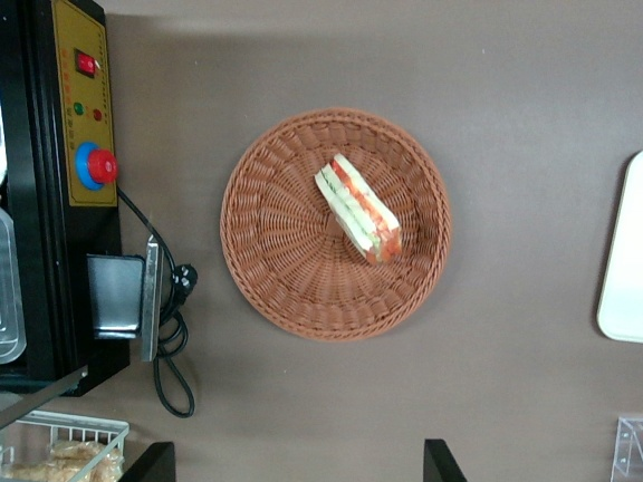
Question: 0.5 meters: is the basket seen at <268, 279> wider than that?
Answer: No.

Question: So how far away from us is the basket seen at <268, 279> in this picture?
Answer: Depth: 0.583 meters.

